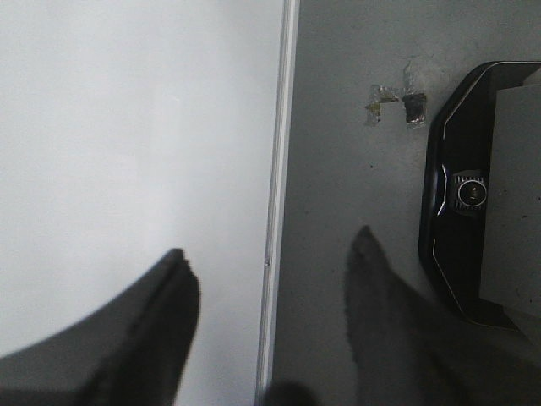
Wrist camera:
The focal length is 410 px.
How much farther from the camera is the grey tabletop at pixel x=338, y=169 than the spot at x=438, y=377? Around 91.2 centimetres, I think.
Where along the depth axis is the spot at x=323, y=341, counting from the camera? About 99.7 centimetres.
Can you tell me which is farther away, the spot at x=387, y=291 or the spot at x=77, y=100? The spot at x=77, y=100 is deeper.
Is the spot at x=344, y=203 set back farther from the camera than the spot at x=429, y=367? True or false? True.
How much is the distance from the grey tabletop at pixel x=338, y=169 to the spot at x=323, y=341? Roughly 41.2 centimetres in a straight line.
